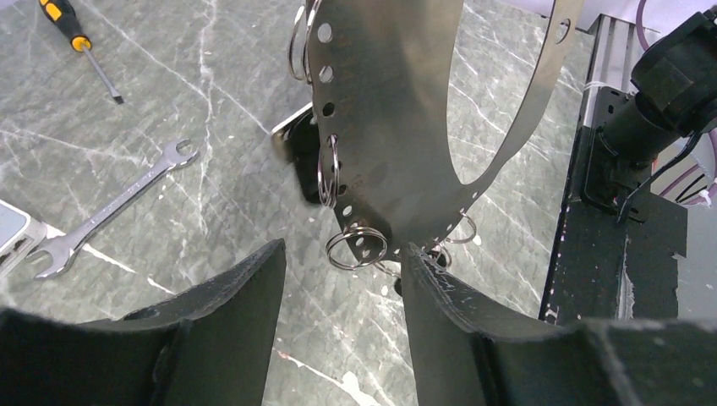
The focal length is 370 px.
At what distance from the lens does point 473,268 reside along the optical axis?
13.41 inches

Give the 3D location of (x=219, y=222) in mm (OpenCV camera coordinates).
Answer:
(-128, 15, 338)

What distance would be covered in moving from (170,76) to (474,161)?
1.194 feet

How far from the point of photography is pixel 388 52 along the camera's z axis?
0.097 m

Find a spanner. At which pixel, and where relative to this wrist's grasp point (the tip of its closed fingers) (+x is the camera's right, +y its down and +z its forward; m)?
[118, 207], offset (-0.214, -0.015, 0.184)

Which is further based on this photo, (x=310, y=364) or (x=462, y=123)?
(x=462, y=123)

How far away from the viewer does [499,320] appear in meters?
0.071

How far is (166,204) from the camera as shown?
34.1cm

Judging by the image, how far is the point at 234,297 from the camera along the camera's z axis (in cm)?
8.7

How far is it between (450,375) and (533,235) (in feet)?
1.091

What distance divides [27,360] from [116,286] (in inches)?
12.42

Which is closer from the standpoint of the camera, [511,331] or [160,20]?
[511,331]

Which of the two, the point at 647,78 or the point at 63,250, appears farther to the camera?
the point at 647,78

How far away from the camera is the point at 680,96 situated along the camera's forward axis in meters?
0.322

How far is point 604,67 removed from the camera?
0.512m

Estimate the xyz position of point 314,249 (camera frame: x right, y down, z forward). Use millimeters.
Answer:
(-39, 40, 334)

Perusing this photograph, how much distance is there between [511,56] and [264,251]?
50.8 centimetres

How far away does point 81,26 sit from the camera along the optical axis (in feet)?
1.472
